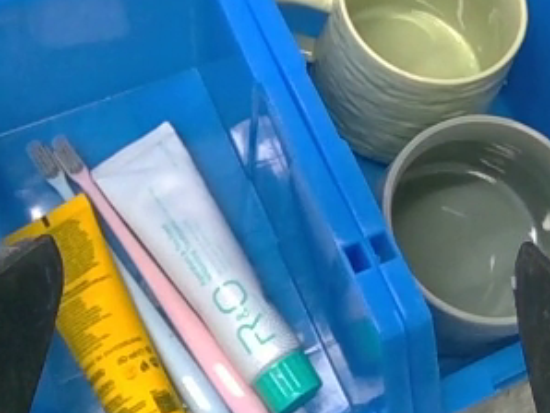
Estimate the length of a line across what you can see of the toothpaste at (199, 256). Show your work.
Physical size ~ 15.7 cm
Endpoints: (128, 145), (296, 406)
Size in the image = sqrt((296 - 128)**2 + (406 - 145)**2) = 310 px
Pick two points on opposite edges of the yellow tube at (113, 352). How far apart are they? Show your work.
Physical size ~ 3.4 cm
Endpoints: (81, 370), (146, 335)
Size in the image = sqrt((146 - 81)**2 + (370 - 335)**2) = 74 px
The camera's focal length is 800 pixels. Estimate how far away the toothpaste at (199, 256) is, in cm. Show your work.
Distance = focal length * physical size / size in the image = 800 * 15.7 / 310 = 40.5 cm
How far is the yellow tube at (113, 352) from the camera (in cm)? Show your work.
Distance = focal length * physical size / size in the image = 800 * 3.4 / 74 = 36.8 cm
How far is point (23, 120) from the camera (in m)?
0.42
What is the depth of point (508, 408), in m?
0.40
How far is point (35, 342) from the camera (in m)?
0.14
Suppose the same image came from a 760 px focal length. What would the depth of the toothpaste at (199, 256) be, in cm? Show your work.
Distance = focal length * physical size / size in the image = 760 * 15.7 / 310 = 38.5 cm
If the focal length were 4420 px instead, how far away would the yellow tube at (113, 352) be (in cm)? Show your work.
Distance = focal length * physical size / size in the image = 4420 * 3.4 / 74 = 203.1 cm
